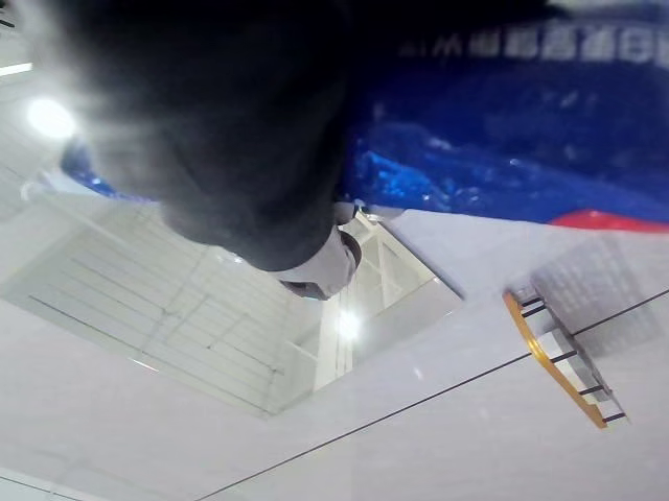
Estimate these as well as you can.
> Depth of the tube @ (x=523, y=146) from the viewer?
~70 mm.
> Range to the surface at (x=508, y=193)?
~77 mm.
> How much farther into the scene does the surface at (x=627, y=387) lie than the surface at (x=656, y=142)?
~644 mm.
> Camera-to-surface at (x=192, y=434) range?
~767 mm.
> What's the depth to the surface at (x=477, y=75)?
~64 mm.
